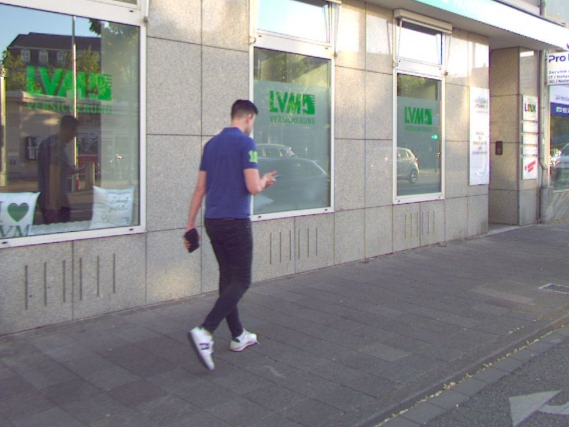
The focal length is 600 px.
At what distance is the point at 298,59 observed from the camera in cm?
772

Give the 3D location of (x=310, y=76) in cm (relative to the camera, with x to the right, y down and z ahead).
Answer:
(33, -167, 761)

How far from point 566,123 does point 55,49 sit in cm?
1318

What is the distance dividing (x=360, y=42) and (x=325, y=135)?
4.15 ft

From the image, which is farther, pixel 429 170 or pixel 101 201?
pixel 429 170

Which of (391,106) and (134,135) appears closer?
(134,135)

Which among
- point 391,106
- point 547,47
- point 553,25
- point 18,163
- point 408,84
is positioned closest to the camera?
point 391,106

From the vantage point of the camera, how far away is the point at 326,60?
24.4 ft

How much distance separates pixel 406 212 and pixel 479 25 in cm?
347

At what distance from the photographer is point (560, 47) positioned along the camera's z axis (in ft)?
40.9

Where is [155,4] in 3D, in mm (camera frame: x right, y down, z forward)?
(-1197, -1856, 5353)

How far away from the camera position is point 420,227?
9031mm

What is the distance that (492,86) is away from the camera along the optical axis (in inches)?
468

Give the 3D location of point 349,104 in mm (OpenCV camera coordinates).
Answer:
(806, -1325, 7614)

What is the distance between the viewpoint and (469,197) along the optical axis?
10.1m

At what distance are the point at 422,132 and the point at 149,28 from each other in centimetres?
523

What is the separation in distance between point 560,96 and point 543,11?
9.15ft

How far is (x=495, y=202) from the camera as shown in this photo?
12099mm

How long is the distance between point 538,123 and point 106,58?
913cm

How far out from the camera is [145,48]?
5297 mm

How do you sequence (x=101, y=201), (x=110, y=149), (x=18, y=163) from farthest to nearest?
1. (x=18, y=163)
2. (x=110, y=149)
3. (x=101, y=201)

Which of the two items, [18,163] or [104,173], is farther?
[18,163]

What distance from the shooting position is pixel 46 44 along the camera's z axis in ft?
33.3
